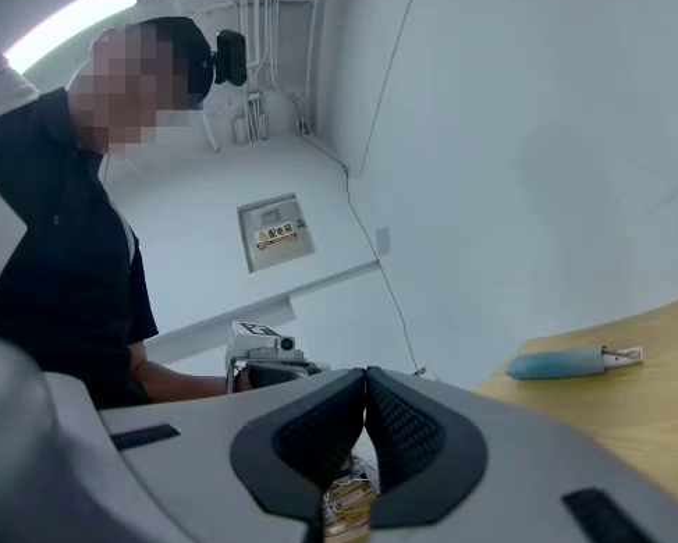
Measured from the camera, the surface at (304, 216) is 153 cm away.
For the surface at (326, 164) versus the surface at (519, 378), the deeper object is the surface at (326, 164).
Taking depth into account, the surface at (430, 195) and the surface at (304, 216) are 93 cm apart.
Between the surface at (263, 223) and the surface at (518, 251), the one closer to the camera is the surface at (518, 251).
